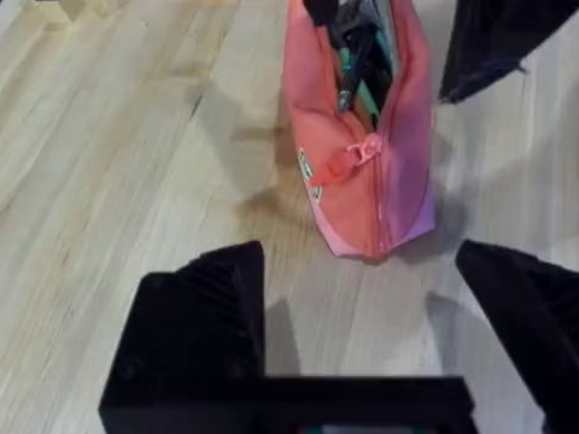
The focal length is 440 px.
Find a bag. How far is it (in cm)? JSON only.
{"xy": [366, 169], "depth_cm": 26.4}
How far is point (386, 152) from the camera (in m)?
0.26
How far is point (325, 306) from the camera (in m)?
0.31
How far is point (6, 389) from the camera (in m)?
0.33
